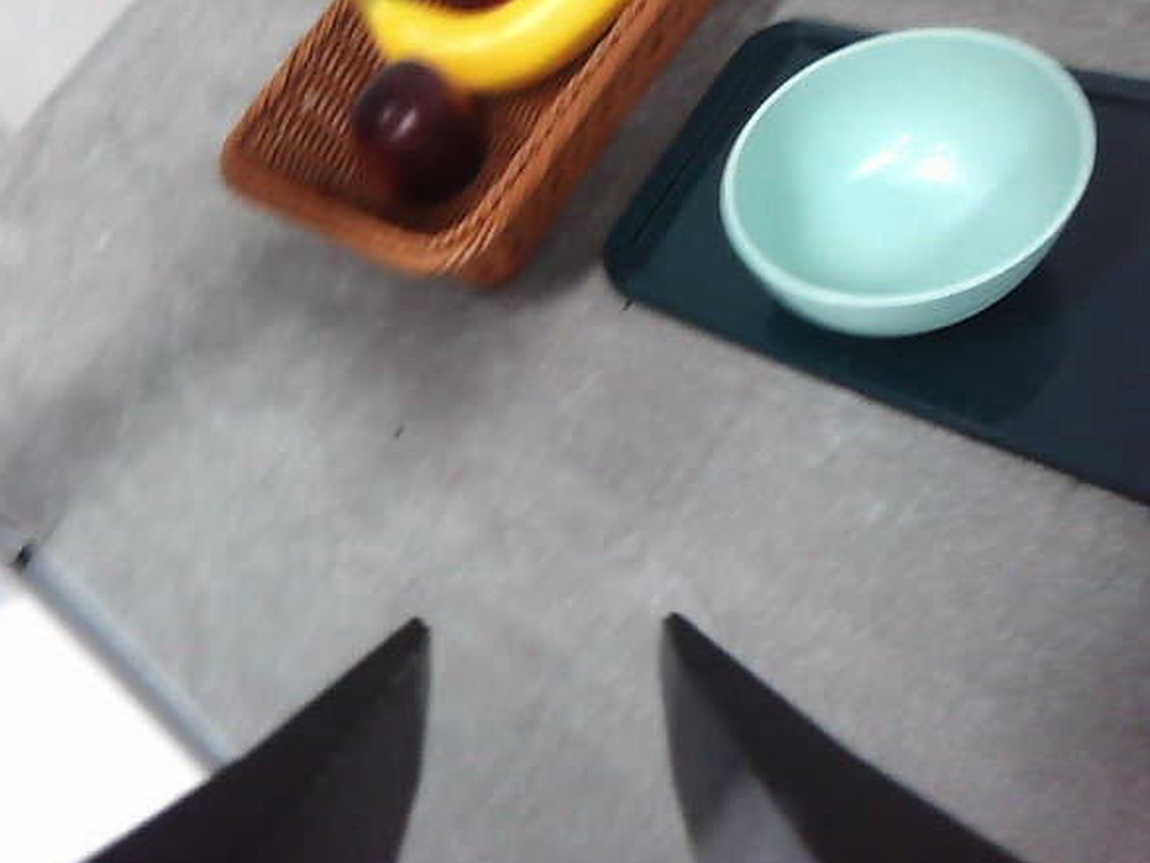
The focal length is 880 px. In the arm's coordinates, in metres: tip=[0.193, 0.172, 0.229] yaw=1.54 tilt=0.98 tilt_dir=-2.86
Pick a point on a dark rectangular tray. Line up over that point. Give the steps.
Dark rectangular tray: at (1046, 376)
Going straight down, the gripper lands at: (809, 833)
Gap right in the picture ≈ 0.105 m
Gap up in the picture ≈ 0.143 m
Picture right, in the arm's axes = (cos(yaw), sin(yaw)) = (cos(1.54), sin(1.54)) = (0.031, 1.000)
Picture up, in the arm's axes = (-sin(yaw), cos(yaw)) = (-1.000, 0.031)
Move = gap right · picture right + gap up · picture up = 0.105 · (0.031, 1.000) + 0.143 · (-1.000, 0.031) = (-0.140, 0.109) m
Goal = tip + move = (0.193, 0.172) + (-0.140, 0.109) = (0.053, 0.281) m
Distance to move = √((-0.140)² + 0.109²) = 0.177 m
Already lined up (within 0.02 m)? 0.177 ≥ 0.02, so no
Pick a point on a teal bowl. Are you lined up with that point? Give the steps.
Teal bowl: at (911, 172)
Going straight down, the gripper lands at: (809, 833)
Gap right in the picture ≈ 0.080 m
Gap up in the picture ≈ 0.242 m
Picture right, in the arm's axes = (cos(yaw), sin(yaw)) = (cos(1.54), sin(1.54)) = (0.031, 1.000)
Picture up, in the arm's axes = (-sin(yaw), cos(yaw)) = (-1.000, 0.031)
Move = gap right · picture right + gap up · picture up = 0.080 · (0.031, 1.000) + 0.242 · (-1.000, 0.031) = (-0.240, 0.088) m
Goal = tip + move = (0.193, 0.172) + (-0.240, 0.088) = (-0.047, 0.260) m
Distance to move = √((-0.240)² + 0.088²) = 0.256 m
Lined up (within 0.02 m)? 0.256 ≥ 0.02, so no
